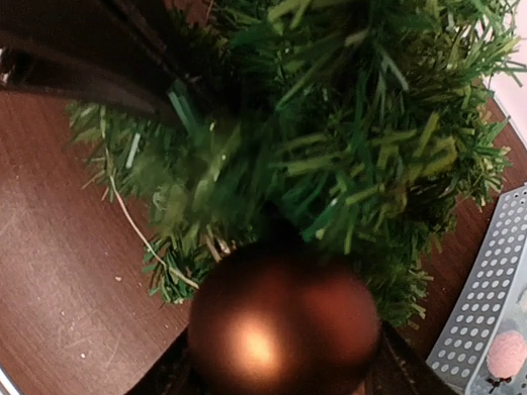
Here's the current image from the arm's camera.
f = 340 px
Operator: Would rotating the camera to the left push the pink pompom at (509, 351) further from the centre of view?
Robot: Yes.
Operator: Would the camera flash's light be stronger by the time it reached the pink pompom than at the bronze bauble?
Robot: No.
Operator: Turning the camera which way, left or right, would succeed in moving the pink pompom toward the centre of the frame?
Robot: Right.
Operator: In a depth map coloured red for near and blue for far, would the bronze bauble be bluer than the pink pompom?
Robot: No.
